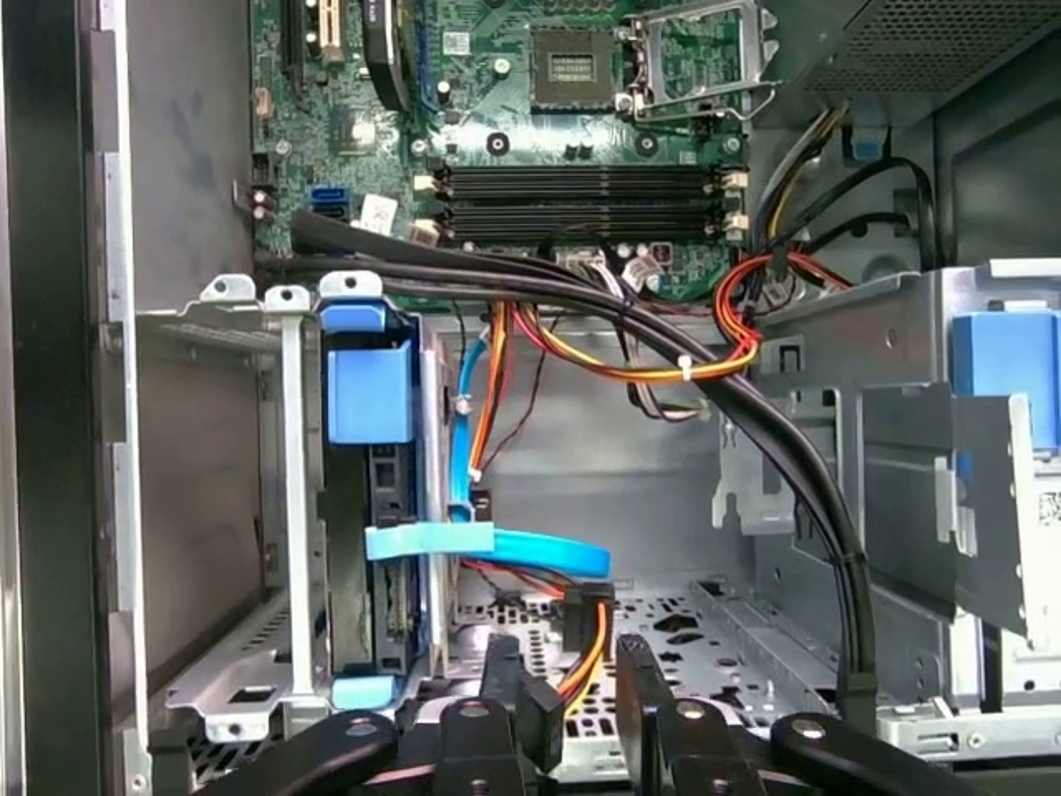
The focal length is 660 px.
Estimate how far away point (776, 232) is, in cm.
32.3
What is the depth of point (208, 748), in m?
0.178
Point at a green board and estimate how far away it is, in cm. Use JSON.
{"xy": [325, 136], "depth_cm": 32.0}
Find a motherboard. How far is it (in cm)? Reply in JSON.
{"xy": [547, 128], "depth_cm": 32.6}
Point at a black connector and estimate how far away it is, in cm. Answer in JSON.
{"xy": [584, 597], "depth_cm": 19.8}
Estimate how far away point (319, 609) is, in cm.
19.3
